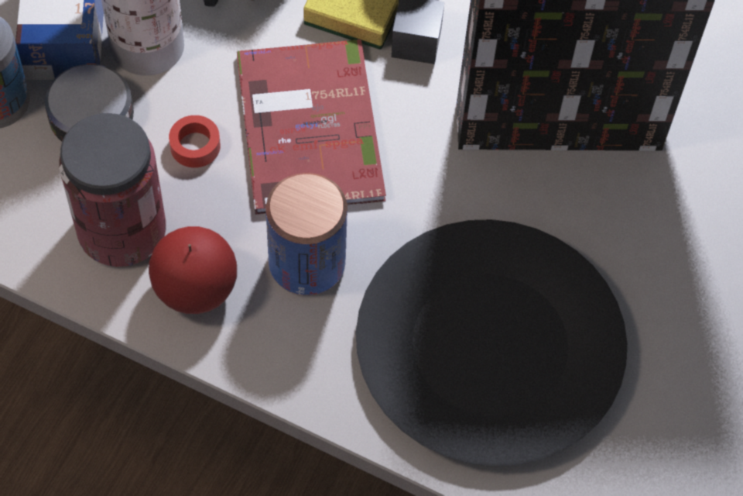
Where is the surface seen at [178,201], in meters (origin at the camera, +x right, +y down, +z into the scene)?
(-0.189, -0.046, 1.588)

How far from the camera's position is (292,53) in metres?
1.663

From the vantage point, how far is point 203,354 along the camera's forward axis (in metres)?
1.509

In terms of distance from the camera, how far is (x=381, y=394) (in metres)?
1.479

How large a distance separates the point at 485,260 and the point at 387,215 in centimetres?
10.8

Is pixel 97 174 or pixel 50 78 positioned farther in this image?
pixel 50 78

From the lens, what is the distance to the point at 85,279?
154.3cm

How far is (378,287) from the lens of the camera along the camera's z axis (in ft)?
5.026

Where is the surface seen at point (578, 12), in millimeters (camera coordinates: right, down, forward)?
(183, -208, 1428)

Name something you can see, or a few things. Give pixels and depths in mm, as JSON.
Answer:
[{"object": "book", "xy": [310, 118], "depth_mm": 1625}]

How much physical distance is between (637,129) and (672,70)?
102mm

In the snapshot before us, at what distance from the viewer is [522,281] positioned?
1.552m

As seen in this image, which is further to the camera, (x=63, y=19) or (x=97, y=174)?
(x=63, y=19)

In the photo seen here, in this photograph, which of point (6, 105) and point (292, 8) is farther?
point (292, 8)

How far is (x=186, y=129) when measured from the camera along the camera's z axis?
1.616 m

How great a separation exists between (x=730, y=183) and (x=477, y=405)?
1.176 ft

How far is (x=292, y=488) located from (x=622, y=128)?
95.6cm

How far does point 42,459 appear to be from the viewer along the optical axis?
2357 millimetres
